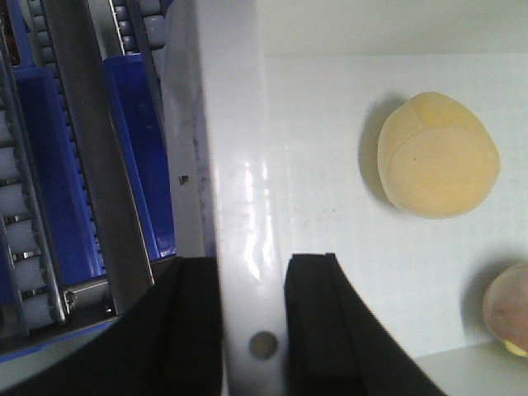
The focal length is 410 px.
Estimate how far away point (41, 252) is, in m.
0.375
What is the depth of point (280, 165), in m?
0.320
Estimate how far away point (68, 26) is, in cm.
37.2
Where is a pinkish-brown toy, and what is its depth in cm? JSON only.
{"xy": [510, 318], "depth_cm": 30.9}
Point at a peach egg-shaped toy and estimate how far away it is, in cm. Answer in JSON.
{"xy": [438, 157], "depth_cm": 29.5}
